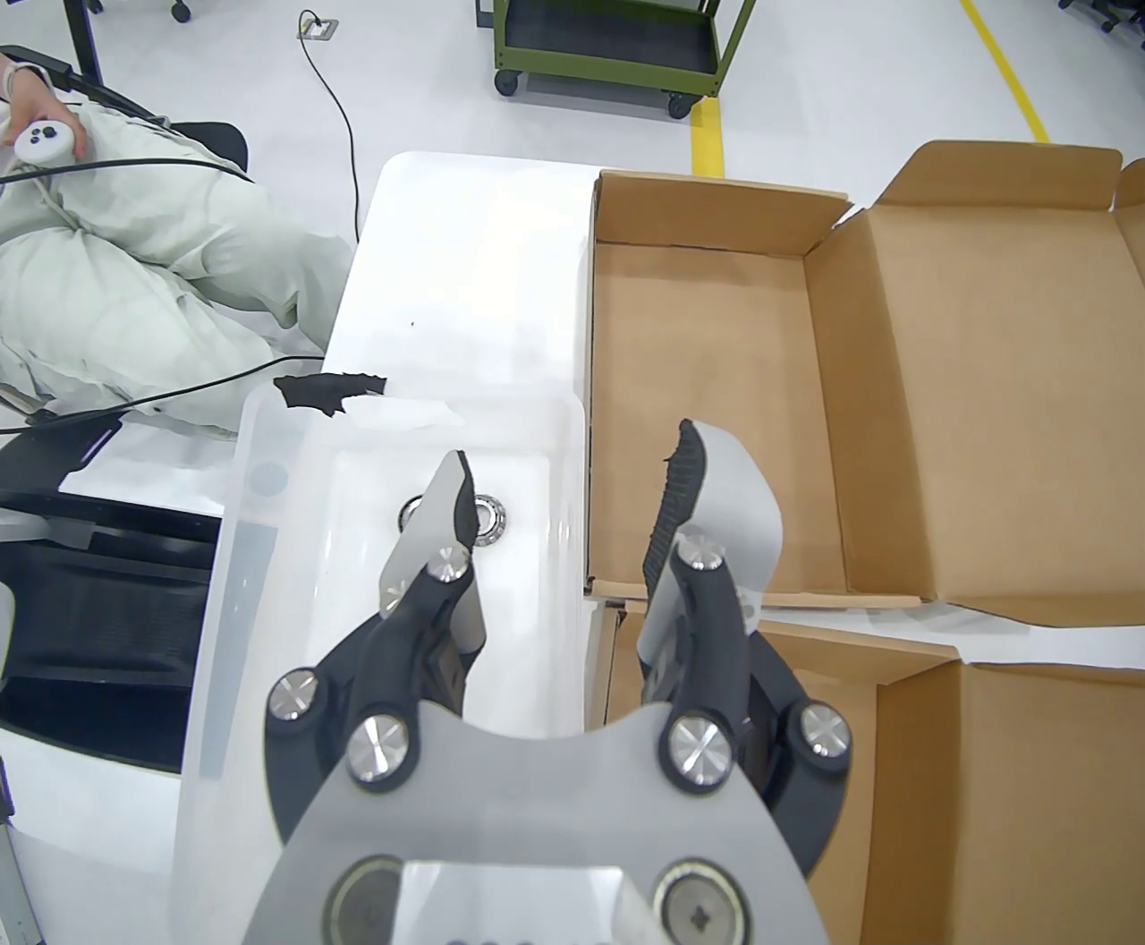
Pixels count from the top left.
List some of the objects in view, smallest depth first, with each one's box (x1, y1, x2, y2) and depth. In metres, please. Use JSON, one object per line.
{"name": "black tape piece", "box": [274, 373, 387, 417], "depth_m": 0.248}
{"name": "open cardboard box", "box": [588, 141, 1145, 626], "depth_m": 0.274}
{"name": "clear plastic bin", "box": [172, 379, 587, 945], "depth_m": 0.320}
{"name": "green utility cart", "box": [494, 0, 755, 119], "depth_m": 1.134}

